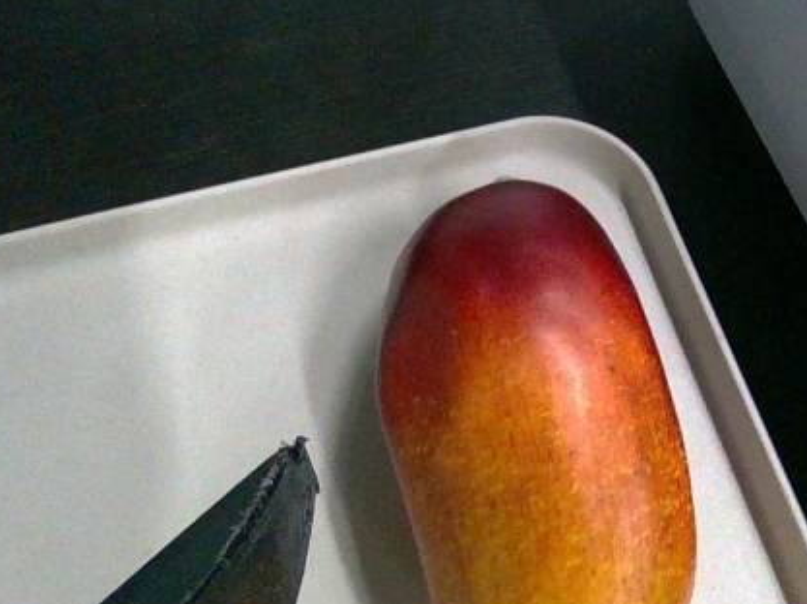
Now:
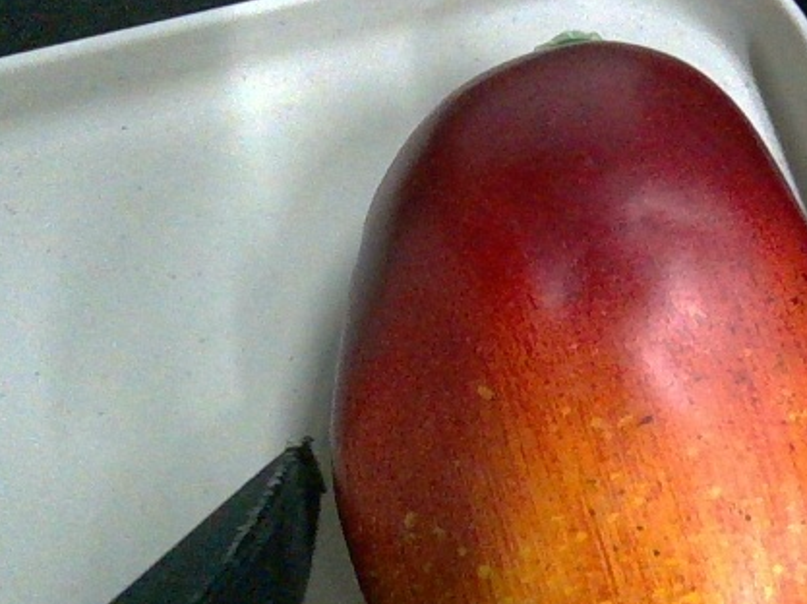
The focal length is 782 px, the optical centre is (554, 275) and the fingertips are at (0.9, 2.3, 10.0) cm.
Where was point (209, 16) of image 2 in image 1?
[294, 172]
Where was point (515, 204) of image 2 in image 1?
[473, 254]
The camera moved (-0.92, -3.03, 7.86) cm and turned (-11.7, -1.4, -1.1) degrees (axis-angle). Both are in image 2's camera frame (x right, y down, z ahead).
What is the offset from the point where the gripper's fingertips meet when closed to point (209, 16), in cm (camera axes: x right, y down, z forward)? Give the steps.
Same point in image 1: (294, 172)
Lens distortion: small
With the camera's turn undone = (294, 172) rotated by (11.7, 1.4, 1.1) degrees = (306, -1)
Shift in x = 306 − 209 = 97 px
Pixels from centre = 306 − 554 = -248 px
Depth = (focal length × move right − pixels from centre × move ahead) / shift = (782 × (-0.92) − (-248) × 7.86) / 97 = (-719.44 − (-1949.28)) / 97 = 1229.84 / 97 = 12.7 cm
Right of the camera = (x − centre x) × depth / focal length = (209 − 554) × 12.7 / 782 = -5.6 cm
Down from the camera = (y − centre y) × depth / focal length = (16 − 275) × 12.7 / 782 = -4.2 cm
From the fingertips = (right, down, depth) − fingertips = (-5.6, -4.2, 12.7) − (0.9, 2.3, 10.0) = (-6.5, -6.5, 2.7) cm
Between the fingers? no
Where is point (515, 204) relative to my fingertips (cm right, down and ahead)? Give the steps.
Same point in image 1: (473, 254)
Lens distortion: small
With the camera's turn undone = (473, 254) rotated by (11.7, 1.4, 1.1) degrees = (492, 90)
Shift in y = 90 − 204 = -114 px
Pixels from centre = 90 − 275 = -185 px
Depth = (focal length × move down − pixels from centre × move ahead) / shift = (782 × (-3.03) − (-185) × 7.86) / (-114) = (-2369.46 − (-1454.1)) / (-114) = -915.36 / (-114) = 8.0 cm
Right of the camera = (x − centre x) × depth / focal length = (515 − 554) × 8.0 / 782 = -0.4 cm
Down from the camera = (y − centre y) × depth / focal length = (204 − 275) × 8.0 / 782 = -0.7 cm
From the fingertips = (right, down, depth) − fingertips = (-0.4, -0.7, 8.0) − (0.9, 2.3, 10.0) = (-1.3, -3.0, -2.0) cm
Between the fingers? no
